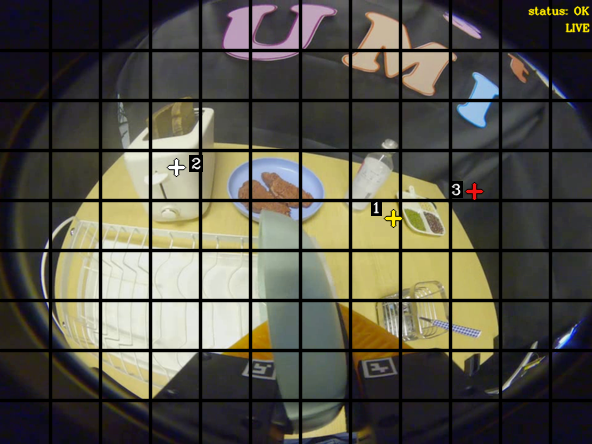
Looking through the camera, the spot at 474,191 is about 77.9 cm away.
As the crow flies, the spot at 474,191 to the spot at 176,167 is 126.9 cm.
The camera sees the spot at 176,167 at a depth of 24.8 cm.
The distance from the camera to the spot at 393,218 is 49.0 cm.
